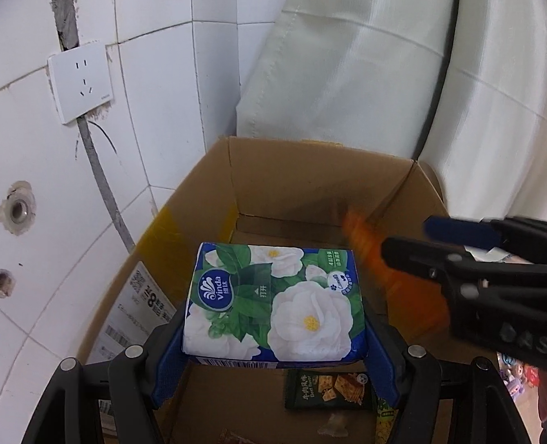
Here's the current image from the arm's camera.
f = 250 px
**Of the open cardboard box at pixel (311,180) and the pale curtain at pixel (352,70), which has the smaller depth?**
pale curtain

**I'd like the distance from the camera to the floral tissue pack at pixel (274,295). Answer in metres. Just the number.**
0.095

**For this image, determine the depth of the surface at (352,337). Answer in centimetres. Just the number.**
8.6

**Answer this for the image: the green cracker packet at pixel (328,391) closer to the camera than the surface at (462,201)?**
Yes.

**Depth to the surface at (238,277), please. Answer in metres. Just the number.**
0.099

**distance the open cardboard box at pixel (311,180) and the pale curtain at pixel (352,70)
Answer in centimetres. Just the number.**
14.8

